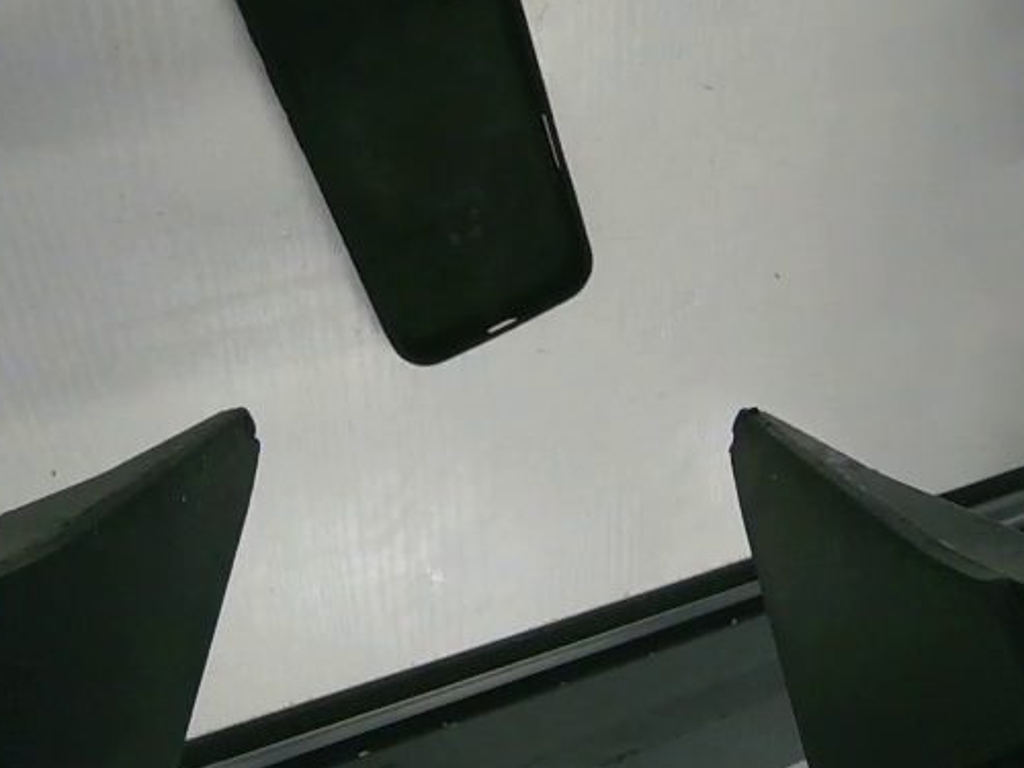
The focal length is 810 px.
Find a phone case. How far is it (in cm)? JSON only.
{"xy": [404, 117], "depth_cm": 24.3}
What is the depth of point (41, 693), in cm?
8.1
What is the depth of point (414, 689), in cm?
33.9
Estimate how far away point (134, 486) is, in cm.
10.4
